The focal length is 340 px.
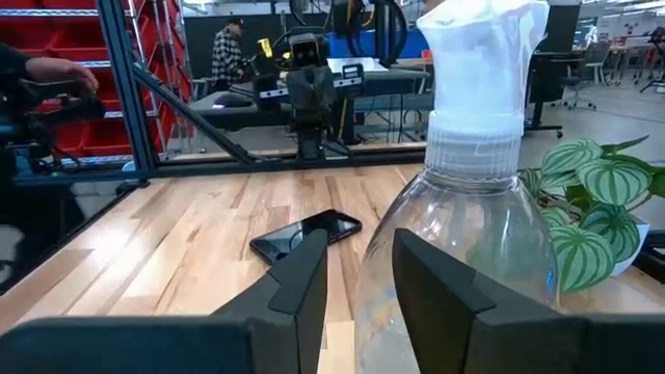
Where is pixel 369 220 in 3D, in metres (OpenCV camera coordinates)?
(0.060, 0.048, 0.509)

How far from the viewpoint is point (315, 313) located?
75mm

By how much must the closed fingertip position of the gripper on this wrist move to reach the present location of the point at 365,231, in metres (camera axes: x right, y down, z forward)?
(0.040, 0.042, 0.371)

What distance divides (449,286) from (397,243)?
0.031 meters

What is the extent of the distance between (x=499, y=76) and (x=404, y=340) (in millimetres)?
98

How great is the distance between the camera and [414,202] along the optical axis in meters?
0.134

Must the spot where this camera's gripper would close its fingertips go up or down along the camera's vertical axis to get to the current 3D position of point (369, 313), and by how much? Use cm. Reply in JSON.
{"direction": "down", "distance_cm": 3.4}

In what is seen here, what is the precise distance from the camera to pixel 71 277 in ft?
1.303

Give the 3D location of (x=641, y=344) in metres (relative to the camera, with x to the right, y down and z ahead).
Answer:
(0.033, 0.016, 0.035)

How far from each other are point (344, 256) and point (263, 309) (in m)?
0.373

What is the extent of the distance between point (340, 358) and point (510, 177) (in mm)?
229

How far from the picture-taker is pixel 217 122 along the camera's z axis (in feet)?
3.656

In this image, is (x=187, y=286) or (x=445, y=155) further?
(x=187, y=286)

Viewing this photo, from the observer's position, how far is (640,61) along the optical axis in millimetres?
3990

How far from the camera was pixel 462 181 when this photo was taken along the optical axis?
4.83 inches

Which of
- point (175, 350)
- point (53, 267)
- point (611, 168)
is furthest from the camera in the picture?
point (53, 267)

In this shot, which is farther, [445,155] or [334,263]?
[334,263]

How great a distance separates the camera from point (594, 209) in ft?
1.087

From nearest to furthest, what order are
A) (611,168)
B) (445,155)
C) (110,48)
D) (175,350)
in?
(175,350), (445,155), (611,168), (110,48)

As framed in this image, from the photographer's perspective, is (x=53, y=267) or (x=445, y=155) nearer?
(x=445, y=155)

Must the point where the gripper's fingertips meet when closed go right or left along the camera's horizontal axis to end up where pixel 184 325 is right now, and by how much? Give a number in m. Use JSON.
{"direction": "left", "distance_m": 0.025}

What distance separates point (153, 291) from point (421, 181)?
0.352 meters

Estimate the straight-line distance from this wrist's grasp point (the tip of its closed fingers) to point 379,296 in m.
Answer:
0.038

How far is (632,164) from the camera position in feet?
1.056

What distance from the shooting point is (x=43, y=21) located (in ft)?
8.078

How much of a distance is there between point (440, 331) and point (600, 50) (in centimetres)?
537.7

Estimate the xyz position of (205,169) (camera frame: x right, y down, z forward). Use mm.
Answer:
(-267, -40, 724)
